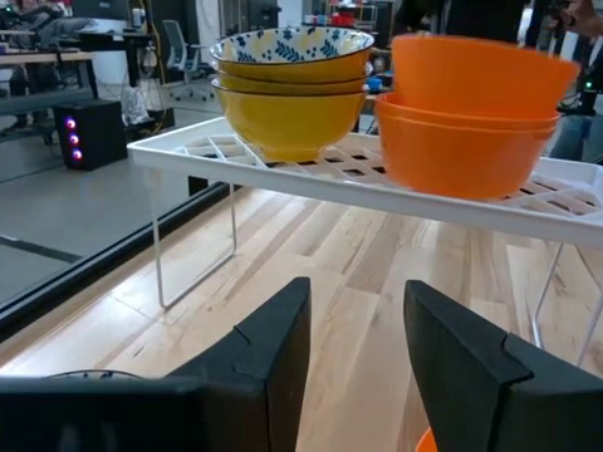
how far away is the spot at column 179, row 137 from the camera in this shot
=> 0.357 m
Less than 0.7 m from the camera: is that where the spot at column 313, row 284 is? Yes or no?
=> Yes
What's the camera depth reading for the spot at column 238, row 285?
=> 0.423 m
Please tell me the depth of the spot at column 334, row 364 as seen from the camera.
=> 0.324 m
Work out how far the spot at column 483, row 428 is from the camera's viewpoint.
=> 0.064 m
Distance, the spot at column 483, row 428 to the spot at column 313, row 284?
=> 0.364 m
